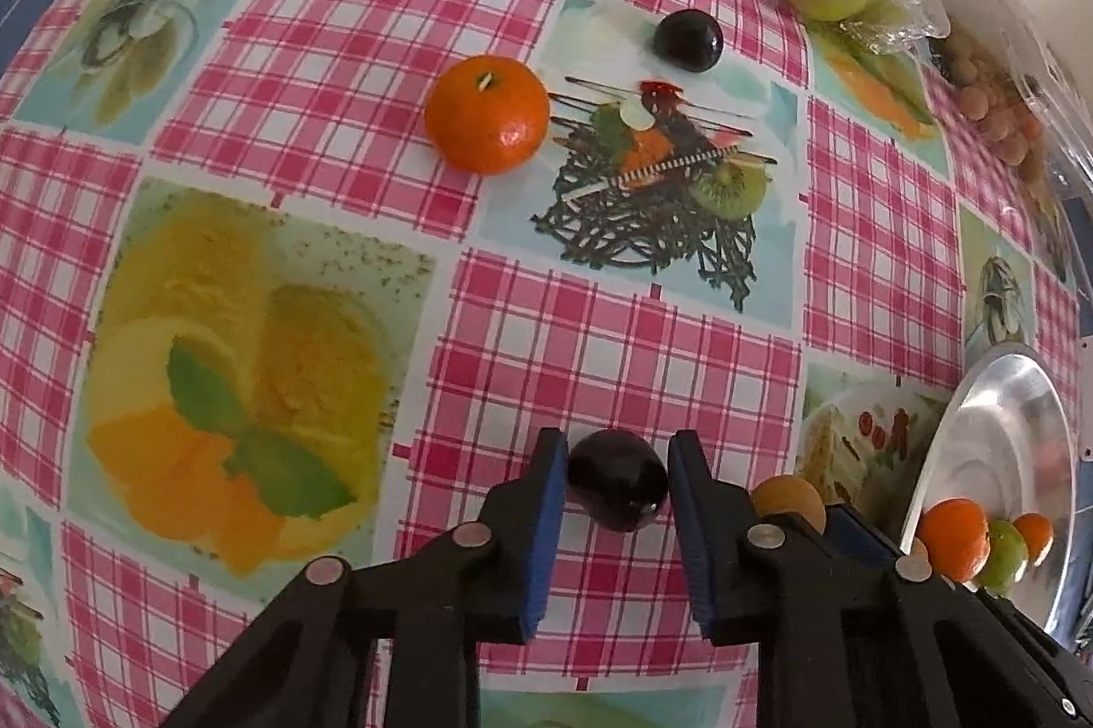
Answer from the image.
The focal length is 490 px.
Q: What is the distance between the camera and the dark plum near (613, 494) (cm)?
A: 11.9 cm
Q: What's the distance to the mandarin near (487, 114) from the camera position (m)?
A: 0.122 m
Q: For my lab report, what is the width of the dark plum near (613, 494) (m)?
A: 0.029 m
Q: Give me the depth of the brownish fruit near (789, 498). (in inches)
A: 5.0 in
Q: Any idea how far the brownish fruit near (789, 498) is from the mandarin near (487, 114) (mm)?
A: 136 mm
